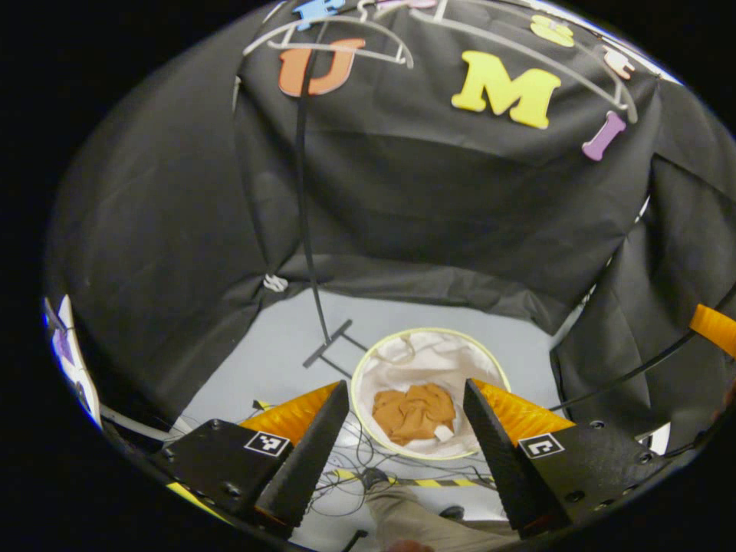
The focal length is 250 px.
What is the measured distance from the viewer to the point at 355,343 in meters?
1.128

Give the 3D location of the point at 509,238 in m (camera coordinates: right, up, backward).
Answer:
(0.571, 0.179, -0.870)

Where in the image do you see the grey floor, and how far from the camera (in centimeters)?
(282,337), 116.8 centimeters

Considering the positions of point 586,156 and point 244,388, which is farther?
point 244,388

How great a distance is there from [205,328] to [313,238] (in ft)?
2.629

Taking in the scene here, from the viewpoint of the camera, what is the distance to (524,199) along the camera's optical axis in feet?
2.363

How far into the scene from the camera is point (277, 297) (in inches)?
50.98

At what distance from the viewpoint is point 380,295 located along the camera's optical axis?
1.256 m

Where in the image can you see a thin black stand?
(328, 343)

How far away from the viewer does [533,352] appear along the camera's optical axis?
108.8cm

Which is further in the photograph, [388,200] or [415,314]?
[415,314]

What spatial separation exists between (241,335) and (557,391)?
69.93 inches

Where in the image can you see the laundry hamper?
[382, 361]

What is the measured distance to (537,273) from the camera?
92.2cm

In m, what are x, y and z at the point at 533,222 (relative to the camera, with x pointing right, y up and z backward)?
(0.625, 0.242, -0.766)

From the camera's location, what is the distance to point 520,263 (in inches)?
36.69

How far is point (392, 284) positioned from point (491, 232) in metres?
0.549

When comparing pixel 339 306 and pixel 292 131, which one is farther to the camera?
pixel 339 306

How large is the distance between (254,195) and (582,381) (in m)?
1.856

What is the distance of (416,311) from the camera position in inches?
49.10
